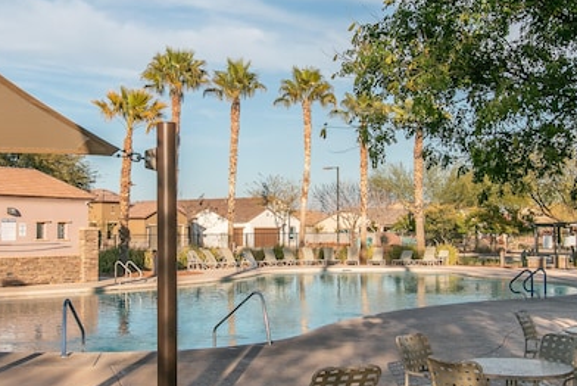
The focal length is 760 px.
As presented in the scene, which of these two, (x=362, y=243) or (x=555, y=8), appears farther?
(x=362, y=243)

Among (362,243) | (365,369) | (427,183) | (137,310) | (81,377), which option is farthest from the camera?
(427,183)

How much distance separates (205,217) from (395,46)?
6546 cm

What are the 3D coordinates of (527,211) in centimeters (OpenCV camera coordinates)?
(1357, 103, 4384)

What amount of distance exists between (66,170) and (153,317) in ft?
111

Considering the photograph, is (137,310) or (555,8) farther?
(137,310)

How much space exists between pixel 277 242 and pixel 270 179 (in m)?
7.60

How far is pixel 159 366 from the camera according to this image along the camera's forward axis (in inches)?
230

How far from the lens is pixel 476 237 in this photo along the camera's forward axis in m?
44.7

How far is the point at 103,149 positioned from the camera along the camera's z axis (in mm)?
6578

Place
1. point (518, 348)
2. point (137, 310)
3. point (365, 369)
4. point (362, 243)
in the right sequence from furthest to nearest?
point (362, 243), point (137, 310), point (518, 348), point (365, 369)

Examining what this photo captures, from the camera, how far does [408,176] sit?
64606 millimetres

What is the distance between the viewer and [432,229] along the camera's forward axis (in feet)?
154

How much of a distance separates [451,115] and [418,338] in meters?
2.32

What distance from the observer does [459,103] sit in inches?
307

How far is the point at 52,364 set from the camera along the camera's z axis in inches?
381

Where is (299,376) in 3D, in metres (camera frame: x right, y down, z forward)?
(0.13, 2.16, 9.07)

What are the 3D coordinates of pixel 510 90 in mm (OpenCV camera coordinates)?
(1976, -915, 6850)

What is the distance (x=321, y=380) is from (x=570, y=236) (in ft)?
162

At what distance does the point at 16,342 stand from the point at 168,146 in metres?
9.76

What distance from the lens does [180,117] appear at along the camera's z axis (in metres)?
36.4

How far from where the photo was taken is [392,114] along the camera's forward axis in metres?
7.64

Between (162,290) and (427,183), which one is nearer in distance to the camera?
(162,290)
